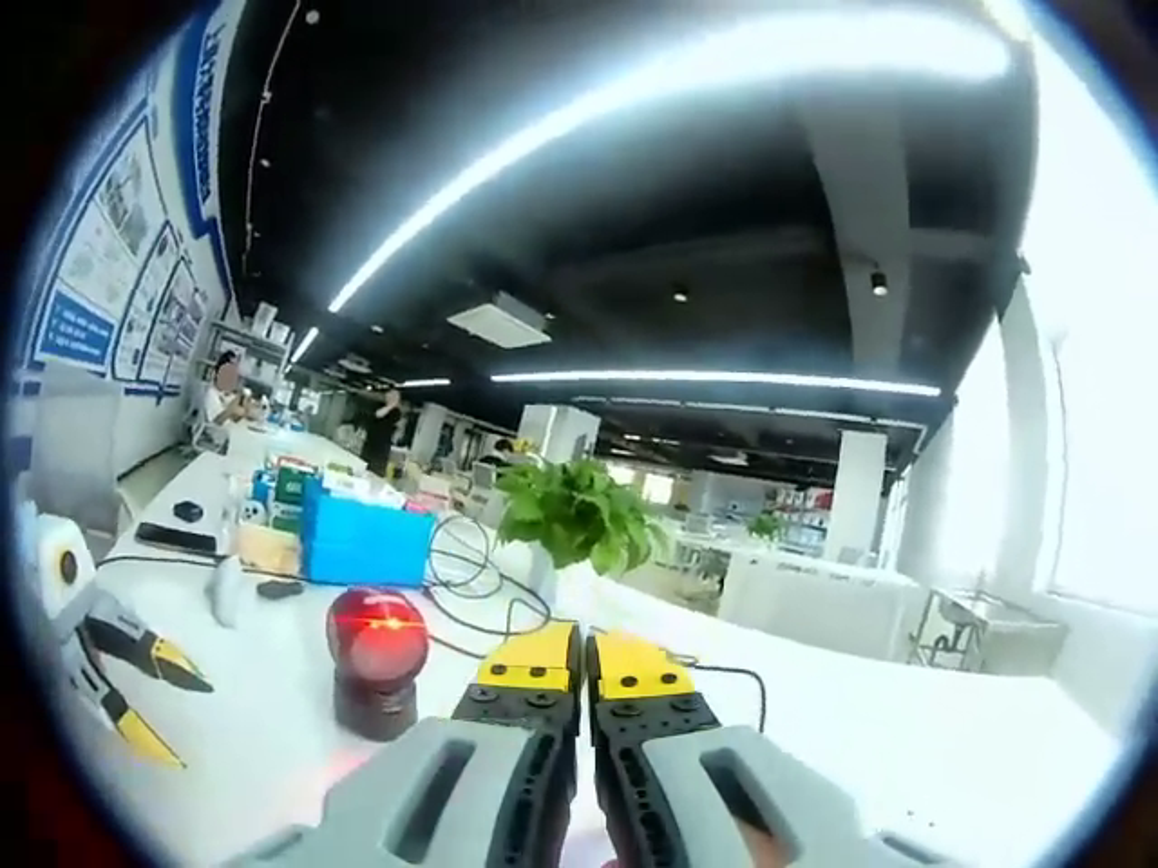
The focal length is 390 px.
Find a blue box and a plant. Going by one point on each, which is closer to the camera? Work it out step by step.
Blue box: pixel (355, 543), depth ~ 50.1 cm
Plant: pixel (569, 507), depth ~ 71.0 cm
Comparison: 50.1 < 71.0
Answer: blue box
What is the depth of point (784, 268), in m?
2.279
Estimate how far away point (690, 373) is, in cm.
407.2
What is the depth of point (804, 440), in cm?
483.4
